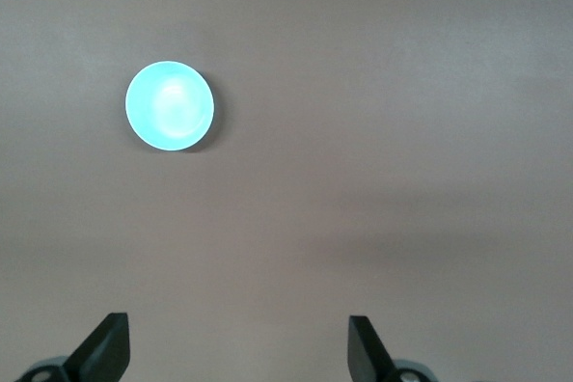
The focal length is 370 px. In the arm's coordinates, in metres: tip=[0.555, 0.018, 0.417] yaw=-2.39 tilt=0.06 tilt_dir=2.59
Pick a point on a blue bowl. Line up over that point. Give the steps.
Blue bowl: pixel (169, 99)
Spot straight below the gripper: (252, 179)
Error right in the picture ≈ -0.119 m
Error up in the picture ≈ 0.121 m
Picture right, in the arm's axes = (cos(yaw), sin(yaw)) = (cos(-2.39), sin(-2.39)) = (-0.731, -0.683)
Picture up, in the arm's axes = (-sin(yaw), cos(yaw)) = (0.683, -0.731)
Move = error right × picture right + error up × picture up = -0.119 × (-0.731, -0.683) + 0.121 × (0.683, -0.731) = (0.170, -0.007) m
Target = tip + move = (0.555, 0.018) + (0.170, -0.007) = (0.725, 0.011) m
Length of the move = √(0.170² + (-0.007)²) = 0.170 m
Lined up before the move (within 0.02 m)? 0.170 ≥ 0.02, so no
